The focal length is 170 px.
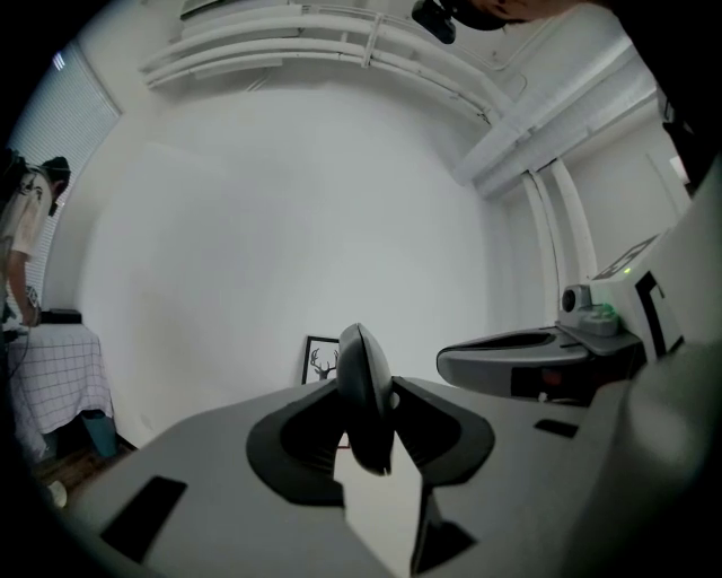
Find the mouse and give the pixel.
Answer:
(363, 395)

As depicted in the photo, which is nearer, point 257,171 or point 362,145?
point 257,171

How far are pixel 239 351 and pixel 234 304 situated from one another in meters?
0.179

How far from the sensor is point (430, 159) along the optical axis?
85.3 centimetres

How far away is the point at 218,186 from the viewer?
0.581 metres

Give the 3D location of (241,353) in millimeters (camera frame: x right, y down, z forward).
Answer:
(-454, 232, 535)

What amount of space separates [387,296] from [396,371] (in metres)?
0.315

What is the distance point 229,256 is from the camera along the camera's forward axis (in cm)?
56.6

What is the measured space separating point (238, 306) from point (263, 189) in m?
0.521

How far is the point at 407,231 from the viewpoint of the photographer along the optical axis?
0.745m

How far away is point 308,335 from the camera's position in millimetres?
597

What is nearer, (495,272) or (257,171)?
(257,171)

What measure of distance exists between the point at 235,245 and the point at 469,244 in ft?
3.685

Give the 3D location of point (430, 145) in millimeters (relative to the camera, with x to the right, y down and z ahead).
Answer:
(439, -974, 879)

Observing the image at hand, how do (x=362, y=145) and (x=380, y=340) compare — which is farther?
(x=362, y=145)

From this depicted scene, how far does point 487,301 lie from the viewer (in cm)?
80.7

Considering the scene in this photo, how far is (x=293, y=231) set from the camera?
0.636 meters

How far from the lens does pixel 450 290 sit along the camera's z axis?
2.487 feet
